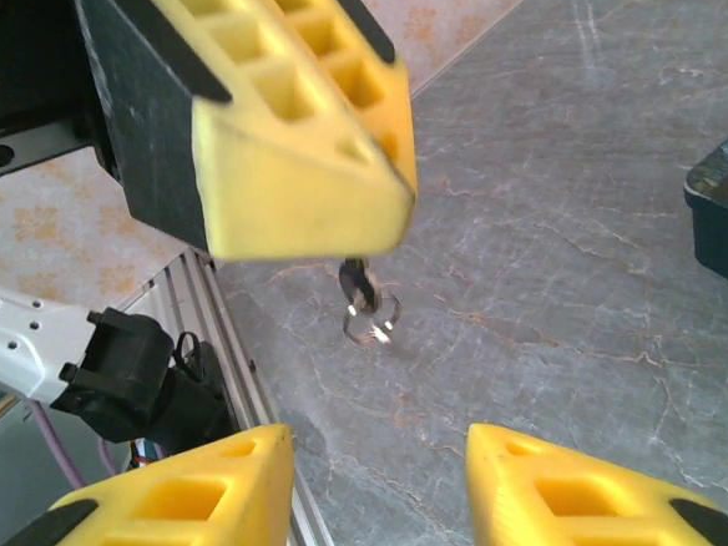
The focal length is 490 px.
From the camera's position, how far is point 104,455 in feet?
1.738

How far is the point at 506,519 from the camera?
0.224ft

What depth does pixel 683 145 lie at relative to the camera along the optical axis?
382 mm

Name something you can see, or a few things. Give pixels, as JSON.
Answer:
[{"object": "thin wire ring", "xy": [374, 324]}, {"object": "small dark key", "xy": [357, 281]}]

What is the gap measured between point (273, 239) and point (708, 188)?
0.280 meters

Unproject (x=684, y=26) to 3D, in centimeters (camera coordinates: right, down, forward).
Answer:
(31.5, -24.2, 45.9)

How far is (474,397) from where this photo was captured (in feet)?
1.155

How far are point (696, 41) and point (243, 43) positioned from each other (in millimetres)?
517

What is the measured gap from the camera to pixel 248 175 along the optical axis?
0.267 feet

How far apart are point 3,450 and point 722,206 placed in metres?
0.827

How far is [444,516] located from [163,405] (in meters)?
0.246

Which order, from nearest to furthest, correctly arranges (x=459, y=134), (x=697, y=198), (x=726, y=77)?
(x=697, y=198) → (x=726, y=77) → (x=459, y=134)

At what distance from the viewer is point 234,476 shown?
71mm

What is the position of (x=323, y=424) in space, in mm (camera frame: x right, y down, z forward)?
(-33, 126, 408)

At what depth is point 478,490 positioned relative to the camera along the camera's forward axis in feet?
0.280

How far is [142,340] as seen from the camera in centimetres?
39.6

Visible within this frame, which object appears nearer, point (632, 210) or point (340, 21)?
point (340, 21)

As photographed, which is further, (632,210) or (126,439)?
(126,439)
